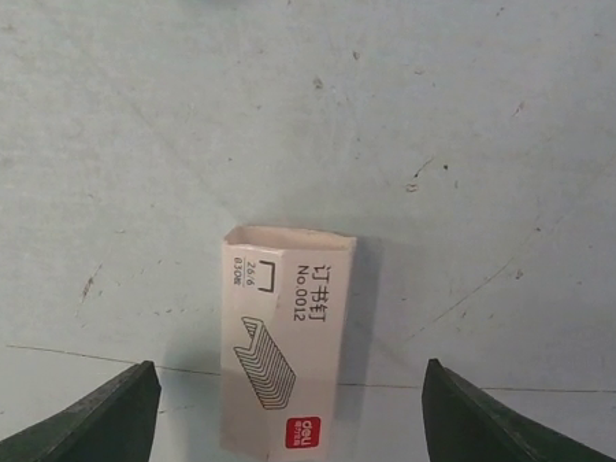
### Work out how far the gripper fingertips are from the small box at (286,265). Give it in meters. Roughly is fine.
Measured from the fingertips, the small box is 0.03 meters away.

